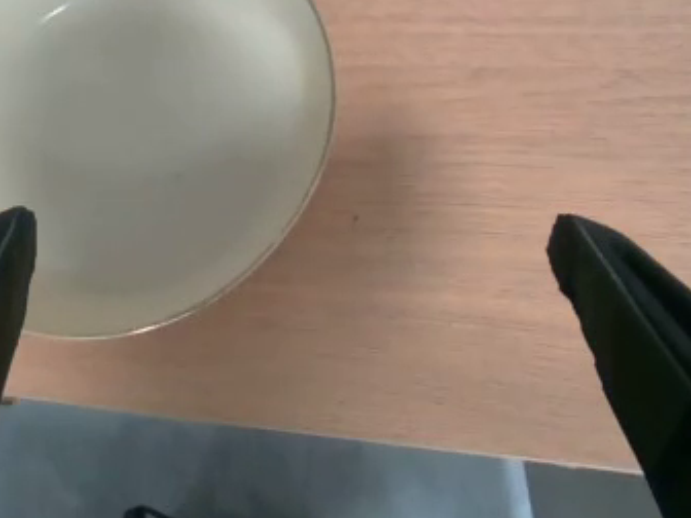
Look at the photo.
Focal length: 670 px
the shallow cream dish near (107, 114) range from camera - 25 cm
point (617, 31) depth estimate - 26 cm
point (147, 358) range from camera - 22 cm
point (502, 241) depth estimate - 24 cm
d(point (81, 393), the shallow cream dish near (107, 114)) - 11 cm
